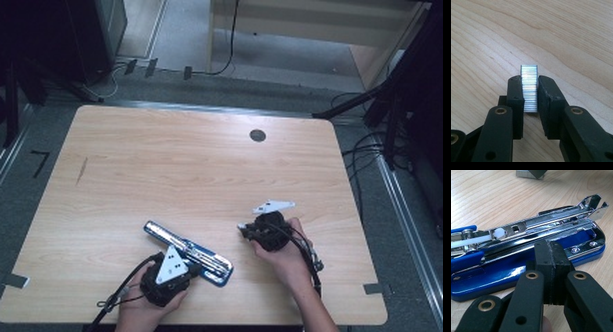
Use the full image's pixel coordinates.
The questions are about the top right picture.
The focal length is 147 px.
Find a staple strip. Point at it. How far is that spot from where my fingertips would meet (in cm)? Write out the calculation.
Where the fingertips would meet: at (529, 89), depth ≈ 11.2 cm
Staple strip: at (529, 88), depth ≈ 9.5 cm
Forward = object depth - fingertip depth = 9.5 - 11.2 = -1.7 cm
Right of the fingertips ≈ -0.1 cm
Down from the fingertips ≈ -0.1 cm
Total distance = √(forward² + right² + down²) = √((-1.7)² + (-0.1)² + (-0.1)²) = 1.7 cm
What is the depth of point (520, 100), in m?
0.074
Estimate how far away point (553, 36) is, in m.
0.131
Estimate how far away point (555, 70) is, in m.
0.120
